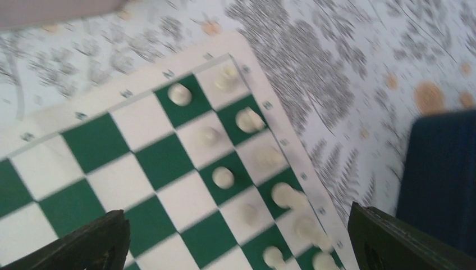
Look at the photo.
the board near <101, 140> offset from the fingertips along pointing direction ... 9.2 centimetres.
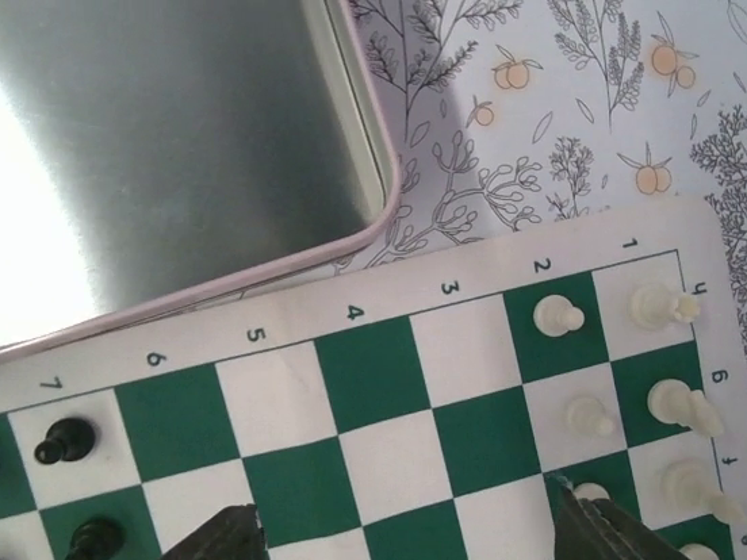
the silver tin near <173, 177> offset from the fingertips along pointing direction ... 13.5 centimetres.
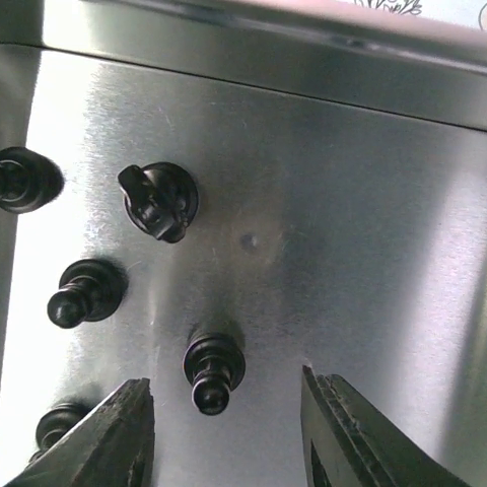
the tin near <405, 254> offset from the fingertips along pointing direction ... 3.0 centimetres.
